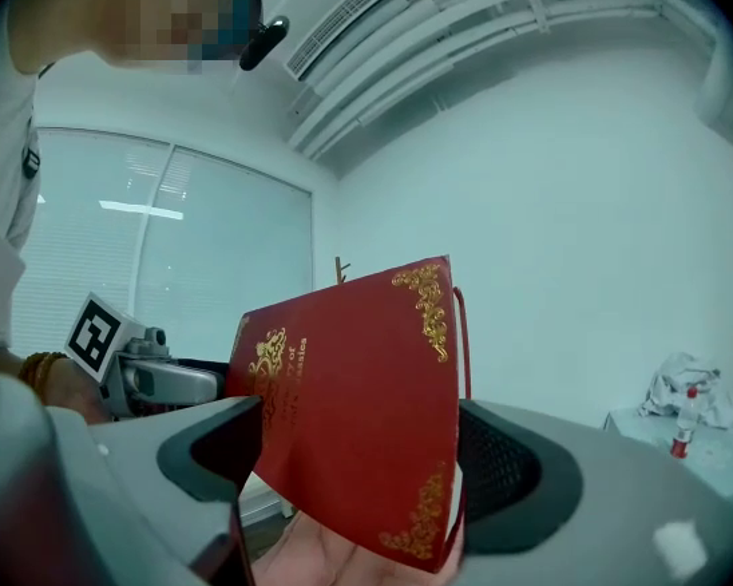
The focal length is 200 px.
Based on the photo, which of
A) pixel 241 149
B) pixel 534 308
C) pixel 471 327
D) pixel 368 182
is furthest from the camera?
pixel 368 182

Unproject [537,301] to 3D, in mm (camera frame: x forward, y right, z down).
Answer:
(741, 751, 29)

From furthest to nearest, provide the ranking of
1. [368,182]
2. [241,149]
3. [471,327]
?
1. [368,182]
2. [241,149]
3. [471,327]

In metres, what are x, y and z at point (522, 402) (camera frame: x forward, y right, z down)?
(0.723, 0.722, 0.490)

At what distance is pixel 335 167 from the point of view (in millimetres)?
1739

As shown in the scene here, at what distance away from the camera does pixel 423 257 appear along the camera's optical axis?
1.140 metres

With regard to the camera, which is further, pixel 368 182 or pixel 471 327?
pixel 368 182

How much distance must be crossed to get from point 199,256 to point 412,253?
119.5cm

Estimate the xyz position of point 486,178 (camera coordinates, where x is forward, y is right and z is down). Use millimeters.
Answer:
(908, 629, -607)

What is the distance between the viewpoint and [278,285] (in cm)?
121.3

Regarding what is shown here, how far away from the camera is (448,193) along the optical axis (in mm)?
1053

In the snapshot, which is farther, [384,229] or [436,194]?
[384,229]

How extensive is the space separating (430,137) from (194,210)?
59.02 inches

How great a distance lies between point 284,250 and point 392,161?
1004 mm

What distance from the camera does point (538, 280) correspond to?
74.3 centimetres

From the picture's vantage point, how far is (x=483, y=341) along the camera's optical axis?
2.910 ft

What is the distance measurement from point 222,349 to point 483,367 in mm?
1331

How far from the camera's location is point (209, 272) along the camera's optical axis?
2.983 ft

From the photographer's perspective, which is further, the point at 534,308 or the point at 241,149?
the point at 241,149

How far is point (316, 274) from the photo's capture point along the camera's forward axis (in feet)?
4.668

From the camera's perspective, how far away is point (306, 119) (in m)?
1.192

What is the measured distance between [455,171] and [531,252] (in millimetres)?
615

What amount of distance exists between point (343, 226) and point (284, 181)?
580mm
